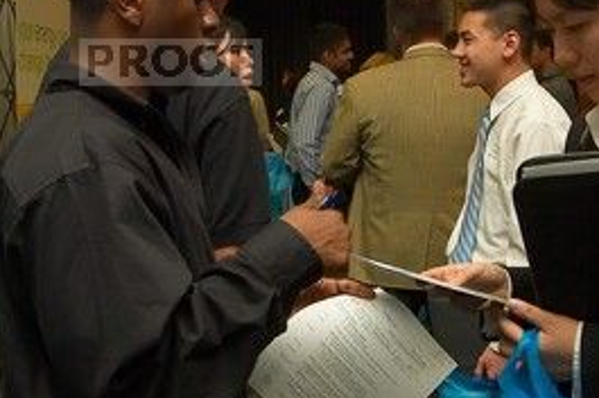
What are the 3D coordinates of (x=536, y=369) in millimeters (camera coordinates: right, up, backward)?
(256, -187, -1093)

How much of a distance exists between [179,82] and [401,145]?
2084 mm

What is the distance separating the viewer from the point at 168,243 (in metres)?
1.10

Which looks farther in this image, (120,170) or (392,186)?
(392,186)

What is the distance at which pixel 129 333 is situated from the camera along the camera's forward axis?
103cm

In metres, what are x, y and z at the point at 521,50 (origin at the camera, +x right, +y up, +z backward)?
(0.61, 0.41, -2.77)

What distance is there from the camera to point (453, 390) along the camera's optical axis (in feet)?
5.39

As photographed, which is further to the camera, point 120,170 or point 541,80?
point 541,80

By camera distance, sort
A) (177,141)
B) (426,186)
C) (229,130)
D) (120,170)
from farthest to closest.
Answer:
1. (426,186)
2. (229,130)
3. (177,141)
4. (120,170)

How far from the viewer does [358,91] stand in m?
3.50

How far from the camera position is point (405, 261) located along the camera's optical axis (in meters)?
3.51

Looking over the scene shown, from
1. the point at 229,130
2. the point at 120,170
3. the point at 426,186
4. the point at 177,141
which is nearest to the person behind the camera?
the point at 120,170

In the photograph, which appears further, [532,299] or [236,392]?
[532,299]

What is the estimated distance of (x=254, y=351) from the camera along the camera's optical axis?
1129 mm

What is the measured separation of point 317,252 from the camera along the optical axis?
47.2 inches

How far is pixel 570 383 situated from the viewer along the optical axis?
1093 mm

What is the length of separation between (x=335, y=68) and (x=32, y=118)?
14.7 ft

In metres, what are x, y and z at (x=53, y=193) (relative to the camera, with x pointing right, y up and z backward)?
(-0.28, 0.01, -1.07)

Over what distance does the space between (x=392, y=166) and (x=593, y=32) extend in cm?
232

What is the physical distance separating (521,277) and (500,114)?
50.9 inches

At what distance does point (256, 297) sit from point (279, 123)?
6.81 m

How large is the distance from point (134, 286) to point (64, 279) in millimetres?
82

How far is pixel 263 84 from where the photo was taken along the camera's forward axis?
10189mm
